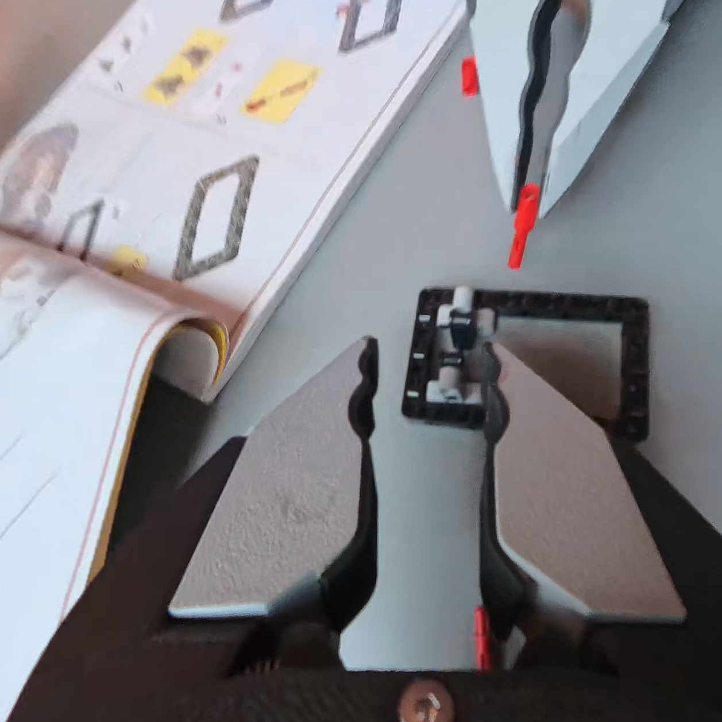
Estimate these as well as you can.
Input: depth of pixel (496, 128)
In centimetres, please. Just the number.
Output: 16
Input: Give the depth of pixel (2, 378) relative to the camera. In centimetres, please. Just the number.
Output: 19
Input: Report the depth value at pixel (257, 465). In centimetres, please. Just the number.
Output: 9
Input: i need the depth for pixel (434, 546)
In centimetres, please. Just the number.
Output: 16
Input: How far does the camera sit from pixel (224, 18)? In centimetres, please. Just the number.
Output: 29
